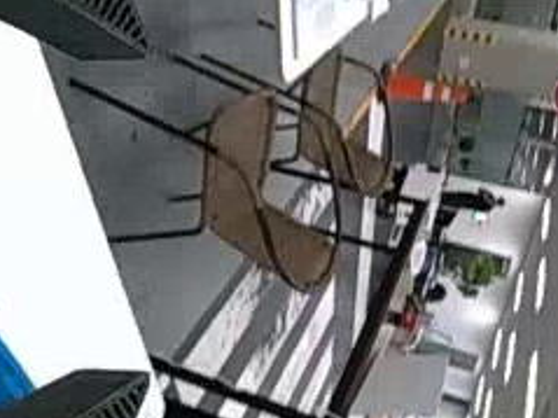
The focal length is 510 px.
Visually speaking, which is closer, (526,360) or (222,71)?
(222,71)

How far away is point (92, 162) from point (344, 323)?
480.6 cm

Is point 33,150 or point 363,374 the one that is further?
point 363,374

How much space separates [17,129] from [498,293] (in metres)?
10.488

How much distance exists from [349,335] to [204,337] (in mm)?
4125

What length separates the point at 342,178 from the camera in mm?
2081

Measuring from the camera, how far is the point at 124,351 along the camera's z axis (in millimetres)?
703

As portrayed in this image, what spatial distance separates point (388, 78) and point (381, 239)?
8.243ft

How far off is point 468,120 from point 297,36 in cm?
969.0

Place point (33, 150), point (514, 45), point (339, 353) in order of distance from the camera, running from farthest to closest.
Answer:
1. point (514, 45)
2. point (339, 353)
3. point (33, 150)

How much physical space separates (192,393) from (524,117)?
909.7 cm

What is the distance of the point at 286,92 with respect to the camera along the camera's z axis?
75.18 inches

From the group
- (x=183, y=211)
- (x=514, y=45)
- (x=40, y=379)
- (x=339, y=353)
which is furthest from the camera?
(x=514, y=45)

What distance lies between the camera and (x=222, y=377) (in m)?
3.022

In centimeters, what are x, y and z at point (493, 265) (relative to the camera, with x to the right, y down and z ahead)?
(431.3, 112.8, 968.0)

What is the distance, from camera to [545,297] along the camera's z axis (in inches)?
305.23

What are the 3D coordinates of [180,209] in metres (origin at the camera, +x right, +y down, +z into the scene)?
(-0.399, 0.001, 2.174)

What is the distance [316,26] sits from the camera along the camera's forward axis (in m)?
1.151

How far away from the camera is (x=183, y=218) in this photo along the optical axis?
7.260ft

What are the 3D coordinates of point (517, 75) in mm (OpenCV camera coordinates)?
(3646, -2047, 7357)

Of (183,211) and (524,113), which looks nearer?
(183,211)

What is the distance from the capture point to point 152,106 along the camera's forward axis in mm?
1875

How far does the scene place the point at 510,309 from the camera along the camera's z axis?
9397 millimetres
